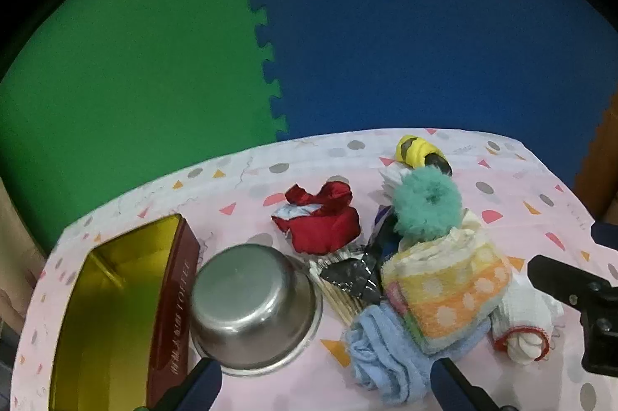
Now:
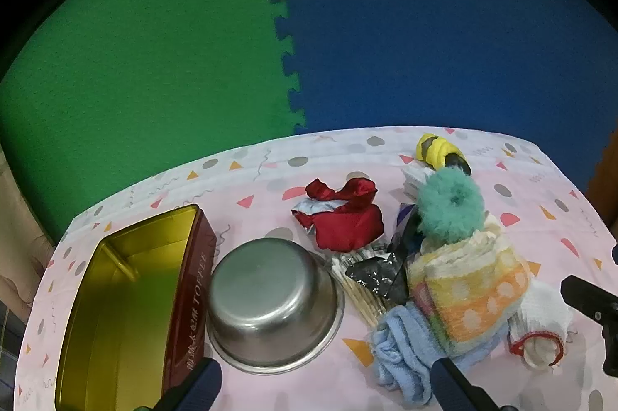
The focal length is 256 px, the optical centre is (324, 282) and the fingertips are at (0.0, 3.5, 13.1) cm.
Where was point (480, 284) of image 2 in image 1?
[453, 280]
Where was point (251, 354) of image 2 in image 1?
[232, 357]
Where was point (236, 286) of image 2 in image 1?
[217, 291]
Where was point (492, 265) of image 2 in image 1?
[466, 261]
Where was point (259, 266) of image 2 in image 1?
[237, 270]
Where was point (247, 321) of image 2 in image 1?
[228, 324]
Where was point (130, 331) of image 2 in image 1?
[118, 338]
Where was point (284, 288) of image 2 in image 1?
[262, 292]
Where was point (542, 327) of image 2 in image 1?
[526, 322]
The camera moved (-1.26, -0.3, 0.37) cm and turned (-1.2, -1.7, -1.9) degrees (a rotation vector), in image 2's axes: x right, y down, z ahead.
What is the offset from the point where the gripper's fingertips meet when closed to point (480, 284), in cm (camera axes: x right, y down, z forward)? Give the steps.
Match in image 1: (453, 280)
Lens distortion: too large to triangulate
Depth ≈ 14.3 cm
Right of the camera ≈ 10.0 cm
Down from the camera ≈ 0.1 cm
From the fingertips = (right, down, depth) - fingertips = (10.0, 0.1, 14.3) - (0.0, 3.5, 13.1) = (10.0, -3.4, 1.2) cm
Would closing now pinch that exact spot? no
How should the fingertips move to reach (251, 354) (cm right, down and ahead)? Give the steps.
Match in image 1: (232, 357)
Lens distortion: too large to triangulate
Depth ≈ 18.4 cm
Right of the camera ≈ -5.6 cm
Down from the camera ≈ 5.5 cm
From the fingertips = (right, down, depth) - fingertips = (-5.6, 5.5, 18.4) - (0.0, 3.5, 13.1) = (-5.6, 2.0, 5.3) cm
Would closing now pinch that exact spot? no
